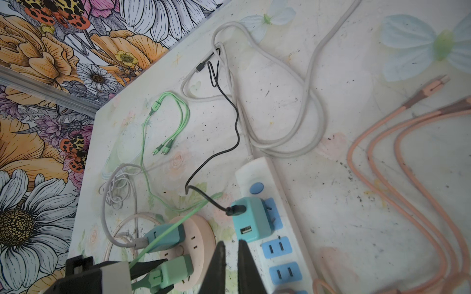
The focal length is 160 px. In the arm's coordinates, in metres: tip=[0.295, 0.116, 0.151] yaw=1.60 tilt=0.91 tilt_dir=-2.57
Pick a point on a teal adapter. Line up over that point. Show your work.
Teal adapter: pixel (252, 225)
Going straight down, the gripper lands at: (285, 227)
Offset right in the image ≈ -0.019 m
Offset up in the image ≈ 0.006 m
Image right, in the arm's axes = (cos(yaw), sin(yaw)) = (cos(1.60), sin(1.60)) = (-0.029, 1.000)
Image up, in the arm's axes = (-sin(yaw), cos(yaw)) = (-1.000, -0.029)
Move = offset right * image right + offset up * image up = -0.019 * (-0.029, 1.000) + 0.006 * (-1.000, -0.029) = (-0.005, -0.019) m
Goal = tip + move = (0.295, 0.116) + (-0.005, -0.019) = (0.290, 0.097) m
Distance to move = sqrt((-0.005)^2 + (-0.019)^2) = 0.01965 m
Already lined up (within 0.02 m)? 0.01965 < 0.02, so yes
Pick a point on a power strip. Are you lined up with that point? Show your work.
Power strip: pixel (285, 266)
Going straight down, the gripper lands at: (285, 227)
Offset right in the image ≈ -0.003 m
Offset up in the image ≈ -0.038 m
Image right, in the arm's axes = (cos(yaw), sin(yaw)) = (cos(1.60), sin(1.60)) = (-0.029, 1.000)
Image up, in the arm's axes = (-sin(yaw), cos(yaw)) = (-1.000, -0.029)
Move = offset right * image right + offset up * image up = -0.003 * (-0.029, 1.000) + (-0.038) * (-1.000, -0.029) = (0.038, -0.002) m
Goal = tip + move = (0.295, 0.116) + (0.038, -0.002) = (0.333, 0.114) m
Distance to move = sqrt(0.038^2 + (-0.002)^2) = 0.038 m
Lined up (within 0.02 m)? 0.038 >= 0.02, so no
